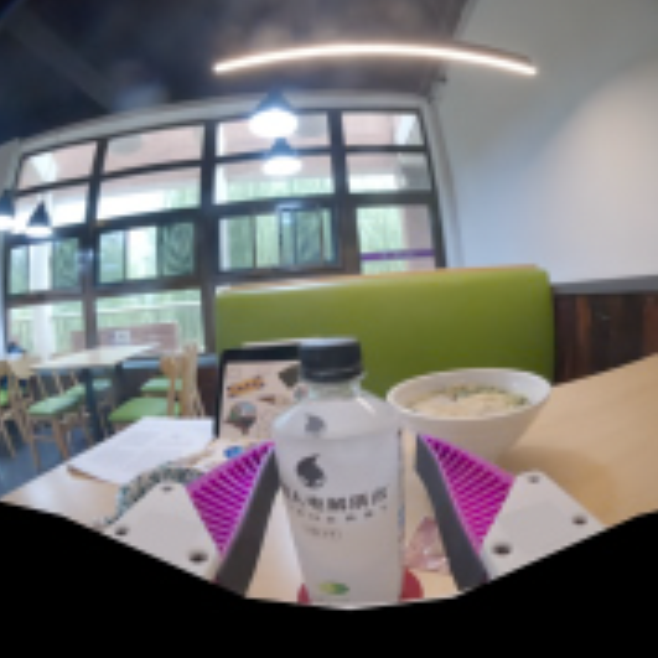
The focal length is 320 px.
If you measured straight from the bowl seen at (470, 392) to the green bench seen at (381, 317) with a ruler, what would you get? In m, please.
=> 0.73
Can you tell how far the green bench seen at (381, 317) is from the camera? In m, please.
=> 1.13
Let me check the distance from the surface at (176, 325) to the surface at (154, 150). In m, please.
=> 1.89
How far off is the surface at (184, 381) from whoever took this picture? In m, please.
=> 1.85
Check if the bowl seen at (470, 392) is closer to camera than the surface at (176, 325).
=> Yes
